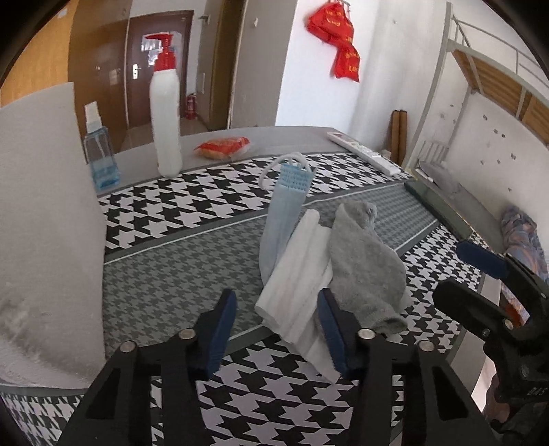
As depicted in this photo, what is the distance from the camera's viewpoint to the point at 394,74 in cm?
127.3

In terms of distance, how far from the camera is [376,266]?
16.2cm

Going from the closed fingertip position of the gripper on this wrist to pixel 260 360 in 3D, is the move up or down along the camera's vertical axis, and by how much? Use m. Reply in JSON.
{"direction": "down", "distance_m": 0.044}

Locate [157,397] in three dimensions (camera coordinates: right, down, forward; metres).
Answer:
(-0.075, 0.100, 0.089)

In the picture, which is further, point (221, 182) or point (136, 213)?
point (221, 182)

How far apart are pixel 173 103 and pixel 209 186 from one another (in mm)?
118

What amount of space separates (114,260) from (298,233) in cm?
17.0

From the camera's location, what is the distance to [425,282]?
186 millimetres

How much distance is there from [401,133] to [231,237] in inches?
93.99

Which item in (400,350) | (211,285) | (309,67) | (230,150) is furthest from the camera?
(309,67)

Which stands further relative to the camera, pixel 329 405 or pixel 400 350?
pixel 329 405

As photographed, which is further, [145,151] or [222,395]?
[145,151]

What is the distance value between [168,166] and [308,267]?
21.7cm

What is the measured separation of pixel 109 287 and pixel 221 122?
2.742 metres

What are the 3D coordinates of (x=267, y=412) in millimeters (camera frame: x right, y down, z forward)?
(-5, 106, 97)

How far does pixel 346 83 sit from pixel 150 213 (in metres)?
1.638

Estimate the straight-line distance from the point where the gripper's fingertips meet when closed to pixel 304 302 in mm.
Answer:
23

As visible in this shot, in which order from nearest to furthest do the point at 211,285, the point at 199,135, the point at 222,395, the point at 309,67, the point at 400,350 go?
the point at 400,350 → the point at 222,395 → the point at 211,285 → the point at 199,135 → the point at 309,67

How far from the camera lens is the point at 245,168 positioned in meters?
0.288

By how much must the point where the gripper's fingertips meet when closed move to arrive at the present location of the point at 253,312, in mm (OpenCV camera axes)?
(-16, 18, 16)

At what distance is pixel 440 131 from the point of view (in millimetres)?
1412

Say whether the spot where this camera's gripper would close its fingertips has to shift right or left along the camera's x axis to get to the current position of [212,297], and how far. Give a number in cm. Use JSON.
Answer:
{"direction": "left", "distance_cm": 4.7}

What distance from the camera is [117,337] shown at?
109 millimetres

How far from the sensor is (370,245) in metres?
0.174

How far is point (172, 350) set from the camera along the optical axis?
62mm

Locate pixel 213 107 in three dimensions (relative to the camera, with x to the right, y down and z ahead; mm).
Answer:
(-769, -1627, 2171)

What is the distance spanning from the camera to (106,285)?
0.134 meters
